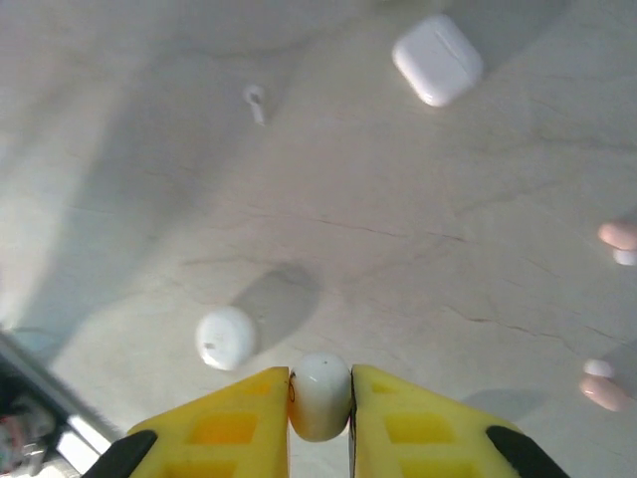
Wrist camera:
depth order the closed white case at column 438, row 59 vs point column 340, row 386 - farther: The closed white case at column 438, row 59
the worktop at column 418, row 250-to-point column 294, row 96 depth gap: 4.7 centimetres
closer to viewer point column 269, row 232 vs point column 405, row 246: Point column 405, row 246
point column 606, row 149 depth estimate: 23.5 centimetres
point column 272, row 257 depth from viewpoint: 31.4 centimetres
